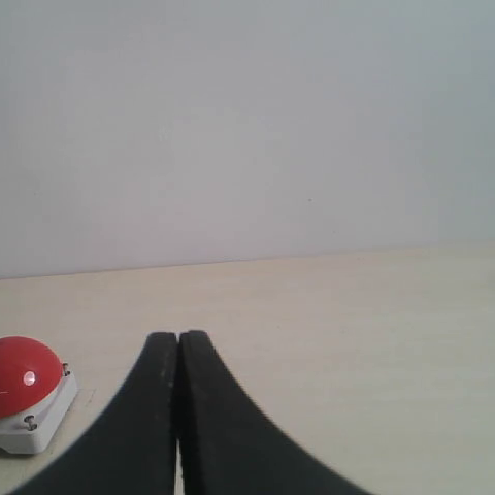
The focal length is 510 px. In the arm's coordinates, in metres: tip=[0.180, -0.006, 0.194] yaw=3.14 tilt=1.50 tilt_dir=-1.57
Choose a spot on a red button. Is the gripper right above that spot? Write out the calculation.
Red button: at (12, 371)
Spot straight below the gripper: below the picture
Offset right in the picture ≈ -0.149 m
Offset up in the picture ≈ 0.234 m
Picture right, in the arm's axes = (cos(yaw), sin(yaw)) = (cos(3.14), sin(3.14)) = (-1.000, 0.002)
Picture up, in the arm's axes = (-sin(yaw), cos(yaw)) = (-0.002, -1.000)
Move = offset right × picture right + offset up × picture up = -0.149 × (-1.000, 0.002) + 0.234 × (-0.002, -1.000) = (0.149, -0.234) m
Goal = tip + move = (0.180, -0.006) + (0.149, -0.234) = (0.329, -0.240) m
Distance to move = √(0.149² + (-0.234)²) = 0.277 m
Lined up (within 0.02 m)? 0.277 ≥ 0.02, so no
